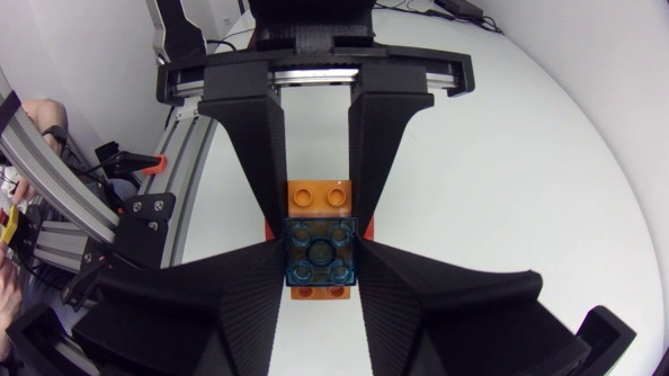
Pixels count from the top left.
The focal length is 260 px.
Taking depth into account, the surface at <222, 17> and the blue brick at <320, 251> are 305 cm apart.
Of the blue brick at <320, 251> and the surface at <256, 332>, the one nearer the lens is the surface at <256, 332>.
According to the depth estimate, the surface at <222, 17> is 217 cm from the camera.
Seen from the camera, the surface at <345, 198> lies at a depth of 13 cm.
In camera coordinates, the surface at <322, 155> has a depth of 35 cm.
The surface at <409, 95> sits 10 cm from the camera.
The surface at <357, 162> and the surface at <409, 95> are 4 cm apart.
